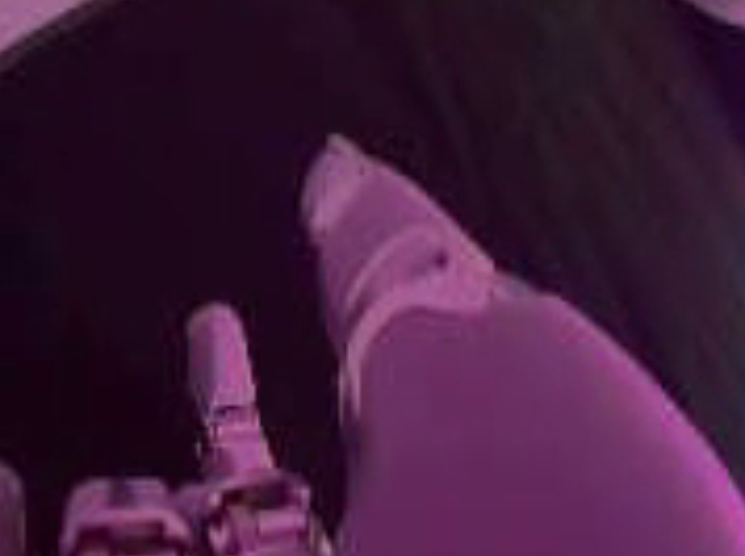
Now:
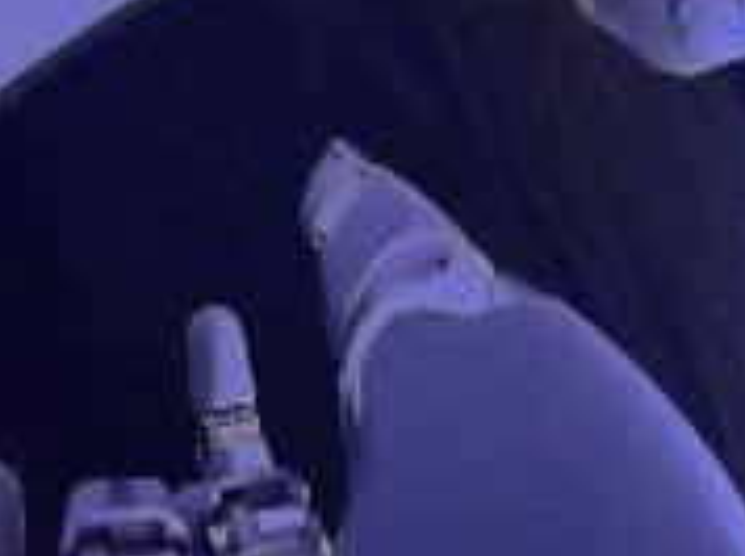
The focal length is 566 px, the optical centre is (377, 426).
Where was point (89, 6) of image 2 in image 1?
[37, 7]
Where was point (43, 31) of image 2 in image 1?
out of view
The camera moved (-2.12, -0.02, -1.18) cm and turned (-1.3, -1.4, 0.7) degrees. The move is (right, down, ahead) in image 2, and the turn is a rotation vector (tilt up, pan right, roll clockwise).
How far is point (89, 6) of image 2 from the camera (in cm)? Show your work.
Same point in image 1: (37, 7)
Lens distortion: too large to triangulate
Depth by eye ≈ 24.0 cm
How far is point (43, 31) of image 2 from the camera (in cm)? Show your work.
Same point in image 1: out of view, so can't triangulate
Depth by eye ≈ 22.2 cm
